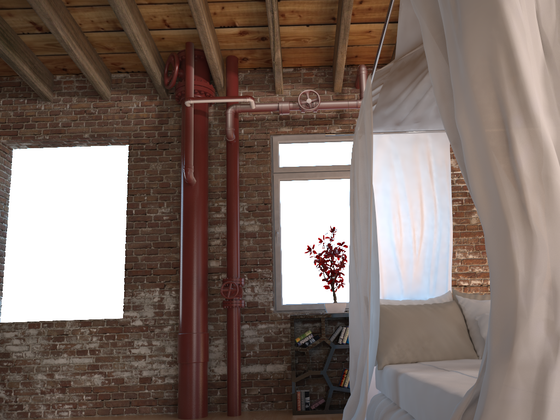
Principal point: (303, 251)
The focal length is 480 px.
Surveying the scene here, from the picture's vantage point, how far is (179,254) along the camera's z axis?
183 inches

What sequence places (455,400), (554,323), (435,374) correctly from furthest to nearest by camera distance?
(435,374) → (455,400) → (554,323)

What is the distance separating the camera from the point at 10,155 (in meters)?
5.01

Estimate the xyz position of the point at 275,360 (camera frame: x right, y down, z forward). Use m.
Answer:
(-0.26, 1.00, 4.47)

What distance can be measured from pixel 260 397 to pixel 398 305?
1903 millimetres

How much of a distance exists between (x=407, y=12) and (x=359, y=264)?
1461 mm

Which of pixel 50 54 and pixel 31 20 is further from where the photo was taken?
pixel 50 54

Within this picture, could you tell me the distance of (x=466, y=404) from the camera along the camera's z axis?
1.21 meters

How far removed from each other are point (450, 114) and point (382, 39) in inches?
42.1

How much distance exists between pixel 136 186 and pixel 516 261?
14.0ft

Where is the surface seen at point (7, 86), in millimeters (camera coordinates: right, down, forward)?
(-3029, -1684, 4922)

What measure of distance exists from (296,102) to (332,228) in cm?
122

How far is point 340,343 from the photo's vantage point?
4214 millimetres

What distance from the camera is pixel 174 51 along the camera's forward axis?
462 centimetres

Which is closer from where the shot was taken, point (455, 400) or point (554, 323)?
point (554, 323)

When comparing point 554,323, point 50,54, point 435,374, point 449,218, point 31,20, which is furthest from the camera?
point 50,54

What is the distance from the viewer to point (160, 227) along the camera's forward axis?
15.4 feet

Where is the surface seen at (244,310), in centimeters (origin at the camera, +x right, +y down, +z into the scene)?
(-56, 56, 454)

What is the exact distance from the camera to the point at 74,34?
13.5ft

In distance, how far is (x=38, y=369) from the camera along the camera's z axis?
175 inches

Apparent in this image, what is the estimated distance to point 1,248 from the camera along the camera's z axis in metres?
4.80

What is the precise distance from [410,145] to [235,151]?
180 cm

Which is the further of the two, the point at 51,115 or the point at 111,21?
the point at 51,115
